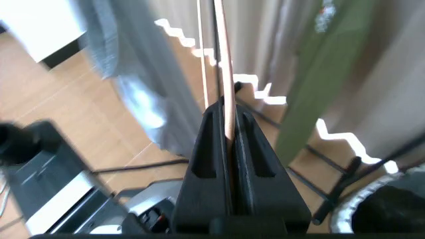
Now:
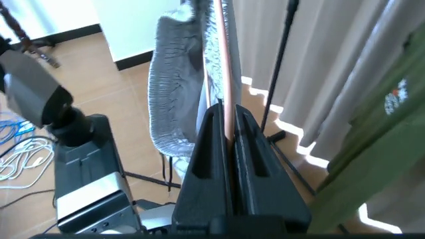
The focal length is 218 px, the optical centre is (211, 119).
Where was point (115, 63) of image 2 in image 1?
[40, 63]
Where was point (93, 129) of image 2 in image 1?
[38, 138]
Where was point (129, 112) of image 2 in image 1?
[79, 111]
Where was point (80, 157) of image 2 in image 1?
[35, 171]
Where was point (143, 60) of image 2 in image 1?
[74, 49]
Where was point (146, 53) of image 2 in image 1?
[74, 41]
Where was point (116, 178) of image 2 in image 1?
[85, 177]
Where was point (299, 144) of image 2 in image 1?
[256, 90]
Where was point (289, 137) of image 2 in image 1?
[245, 87]
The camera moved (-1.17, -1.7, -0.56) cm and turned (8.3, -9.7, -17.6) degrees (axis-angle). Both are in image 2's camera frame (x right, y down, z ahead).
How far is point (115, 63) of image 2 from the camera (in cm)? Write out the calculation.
Match in image 1: (40, 63)
Lens distortion: small
With the camera's turn undone = (40, 63) rotated by (-8.3, 9.7, 17.6) degrees = (114, 62)
Parallax in x = 114 - 115 = -1 px, too small to triangulate
Depth: about 185.8 cm
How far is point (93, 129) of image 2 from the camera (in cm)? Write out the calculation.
Match in image 1: (38, 138)
Lens distortion: small
With the camera's turn undone = (38, 138) rotated by (-8.3, 9.7, 17.6) degrees = (88, 123)
Parallax in y = 123 - 129 = -6 px, too small to triangulate
Depth: about 54.8 cm
